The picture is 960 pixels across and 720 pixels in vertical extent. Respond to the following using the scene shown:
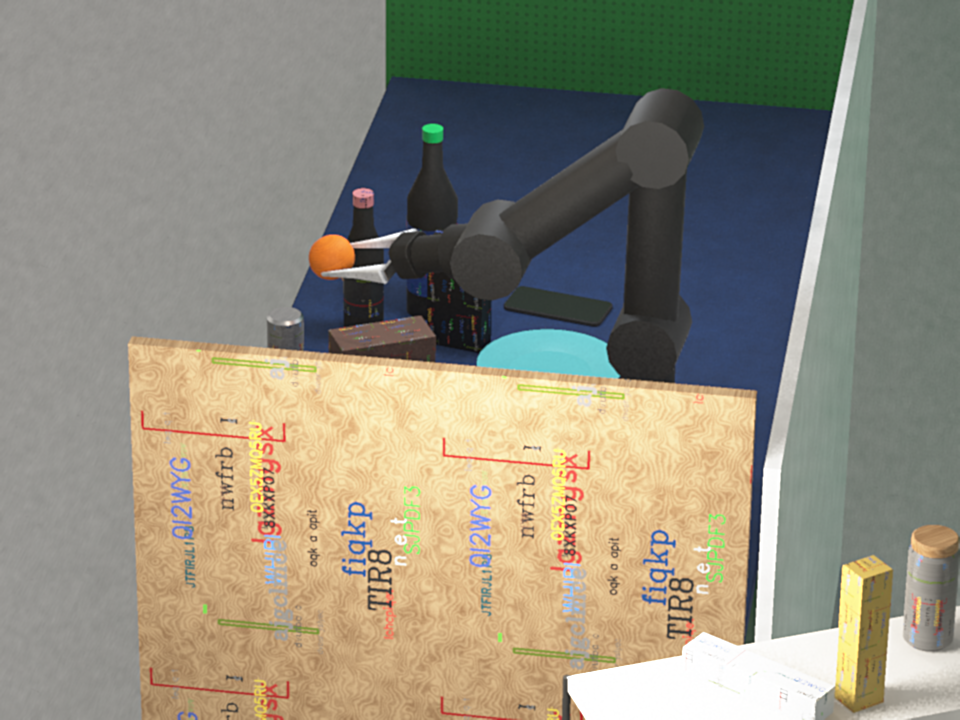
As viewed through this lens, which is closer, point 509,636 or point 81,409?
point 509,636

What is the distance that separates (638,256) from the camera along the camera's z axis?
5371 mm

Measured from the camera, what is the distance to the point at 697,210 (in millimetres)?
6230

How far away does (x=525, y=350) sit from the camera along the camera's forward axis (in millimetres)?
5802

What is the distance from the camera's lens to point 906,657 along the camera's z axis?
15.127 ft

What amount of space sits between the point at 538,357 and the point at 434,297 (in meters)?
0.177

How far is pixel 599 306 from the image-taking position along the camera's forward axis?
19.431 feet

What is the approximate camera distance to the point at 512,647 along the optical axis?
5027 millimetres

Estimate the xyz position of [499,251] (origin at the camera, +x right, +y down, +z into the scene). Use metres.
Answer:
(0.026, -0.146, 5.289)

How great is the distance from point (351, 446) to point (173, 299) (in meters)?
2.986

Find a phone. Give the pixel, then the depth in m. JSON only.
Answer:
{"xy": [558, 306], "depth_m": 5.921}

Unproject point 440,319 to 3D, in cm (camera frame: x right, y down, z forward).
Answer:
(-5.8, -6.0, 580.3)

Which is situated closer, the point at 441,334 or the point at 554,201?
the point at 554,201

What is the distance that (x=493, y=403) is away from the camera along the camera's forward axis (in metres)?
4.861

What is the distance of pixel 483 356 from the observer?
576.7 centimetres

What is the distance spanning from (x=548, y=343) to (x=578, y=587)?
2.964 feet

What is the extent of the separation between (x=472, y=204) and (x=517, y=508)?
1.383 meters
